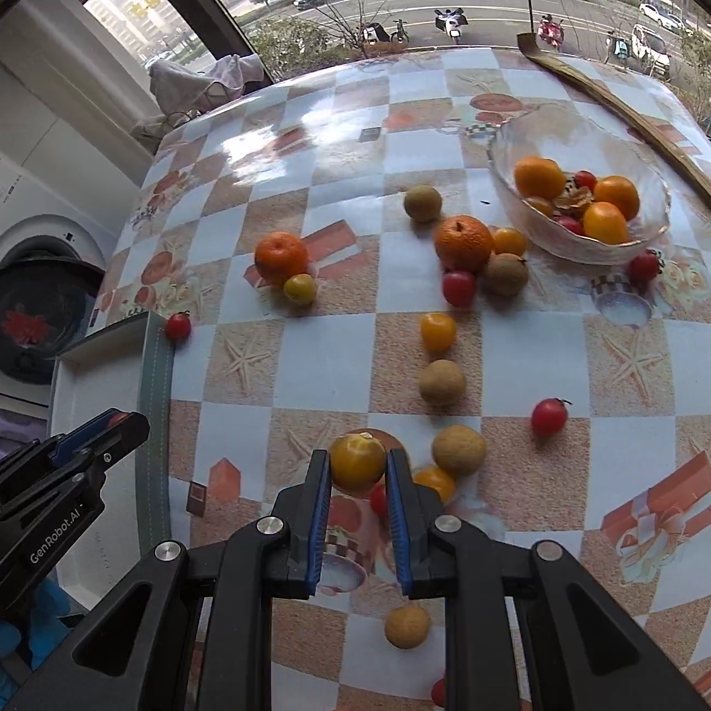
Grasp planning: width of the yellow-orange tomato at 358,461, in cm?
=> 1.8 cm
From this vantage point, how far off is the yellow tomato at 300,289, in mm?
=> 215 mm
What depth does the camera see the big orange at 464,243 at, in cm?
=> 17.6 cm
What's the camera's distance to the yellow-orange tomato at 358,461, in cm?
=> 10.7 cm
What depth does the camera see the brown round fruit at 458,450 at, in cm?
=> 15.6 cm
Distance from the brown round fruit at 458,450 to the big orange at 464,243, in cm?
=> 11.4 cm
